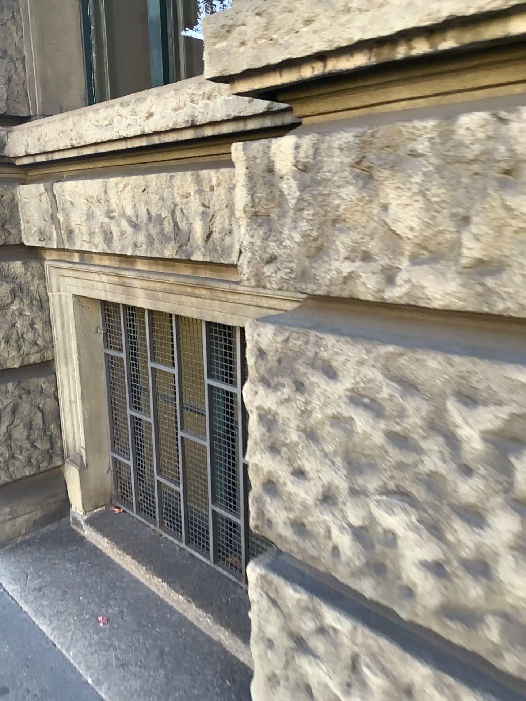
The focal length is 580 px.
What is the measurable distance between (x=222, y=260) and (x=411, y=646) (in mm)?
1043

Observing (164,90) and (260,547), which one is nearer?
(164,90)

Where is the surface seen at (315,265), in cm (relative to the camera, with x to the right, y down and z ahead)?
(9, -12, 94)

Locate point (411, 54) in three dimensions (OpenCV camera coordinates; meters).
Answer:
(0.19, -0.36, 0.73)

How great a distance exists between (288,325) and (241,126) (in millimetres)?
679

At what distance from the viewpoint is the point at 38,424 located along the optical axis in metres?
2.62

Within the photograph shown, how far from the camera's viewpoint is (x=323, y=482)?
1.00m

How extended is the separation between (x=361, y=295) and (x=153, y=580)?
1766 mm

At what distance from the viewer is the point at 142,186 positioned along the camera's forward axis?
1.83 meters

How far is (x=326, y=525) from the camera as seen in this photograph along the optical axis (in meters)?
1.02

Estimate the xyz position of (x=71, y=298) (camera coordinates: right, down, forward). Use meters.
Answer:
(-0.80, -0.19, 2.44)

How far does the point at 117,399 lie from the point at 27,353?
0.44 m

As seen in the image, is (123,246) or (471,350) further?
(123,246)

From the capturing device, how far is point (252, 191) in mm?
1000

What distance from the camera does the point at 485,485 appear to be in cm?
78

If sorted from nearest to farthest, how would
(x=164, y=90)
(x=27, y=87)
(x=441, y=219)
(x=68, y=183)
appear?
(x=441, y=219) < (x=164, y=90) < (x=68, y=183) < (x=27, y=87)

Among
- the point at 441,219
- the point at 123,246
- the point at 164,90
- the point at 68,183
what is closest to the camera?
the point at 441,219

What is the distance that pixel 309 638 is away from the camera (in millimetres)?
1103

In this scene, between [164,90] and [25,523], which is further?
[25,523]

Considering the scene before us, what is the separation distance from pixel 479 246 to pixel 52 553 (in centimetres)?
233

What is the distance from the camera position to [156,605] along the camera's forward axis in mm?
2127

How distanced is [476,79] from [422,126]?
93mm

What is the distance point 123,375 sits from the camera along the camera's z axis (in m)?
2.50
